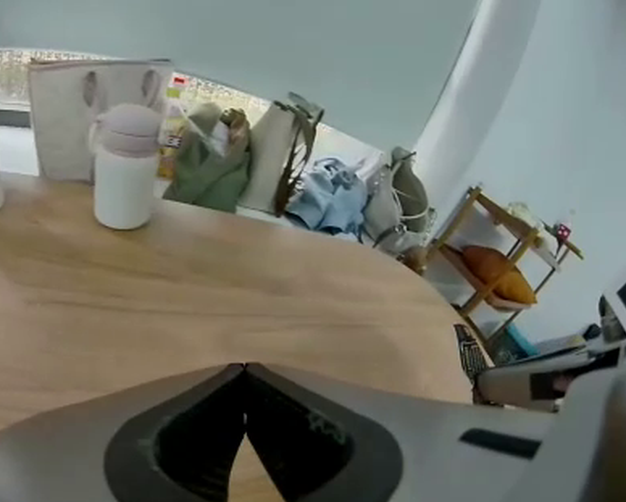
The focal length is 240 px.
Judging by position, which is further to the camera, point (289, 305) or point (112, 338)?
point (289, 305)

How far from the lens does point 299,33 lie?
1.628 feet

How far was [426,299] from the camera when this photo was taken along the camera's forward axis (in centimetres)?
46.5

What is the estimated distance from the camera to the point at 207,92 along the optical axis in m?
0.499

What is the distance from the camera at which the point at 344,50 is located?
56.8 cm

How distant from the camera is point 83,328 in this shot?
12.2 centimetres

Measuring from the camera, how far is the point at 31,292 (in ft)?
0.355

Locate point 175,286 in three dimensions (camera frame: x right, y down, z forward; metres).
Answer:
(-0.127, 0.035, 0.202)

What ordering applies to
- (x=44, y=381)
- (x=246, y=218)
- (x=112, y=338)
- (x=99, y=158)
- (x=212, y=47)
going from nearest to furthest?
(x=44, y=381) < (x=112, y=338) < (x=99, y=158) < (x=246, y=218) < (x=212, y=47)

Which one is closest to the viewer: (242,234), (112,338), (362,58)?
(112,338)

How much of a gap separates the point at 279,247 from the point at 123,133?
0.246 meters

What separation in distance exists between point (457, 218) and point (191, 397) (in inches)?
36.39

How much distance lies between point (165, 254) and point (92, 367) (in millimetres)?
140

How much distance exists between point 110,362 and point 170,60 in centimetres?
63.0

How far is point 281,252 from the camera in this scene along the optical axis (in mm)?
342

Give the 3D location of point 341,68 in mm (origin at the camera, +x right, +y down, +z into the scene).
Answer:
(104, -495, 597)

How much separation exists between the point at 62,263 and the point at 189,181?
289mm

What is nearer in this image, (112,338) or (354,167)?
(112,338)

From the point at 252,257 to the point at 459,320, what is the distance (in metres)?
0.423

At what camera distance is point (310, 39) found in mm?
517

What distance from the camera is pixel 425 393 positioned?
0.872ft

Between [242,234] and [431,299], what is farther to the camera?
[431,299]

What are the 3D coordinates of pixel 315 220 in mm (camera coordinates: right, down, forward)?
(7, -70, 566)
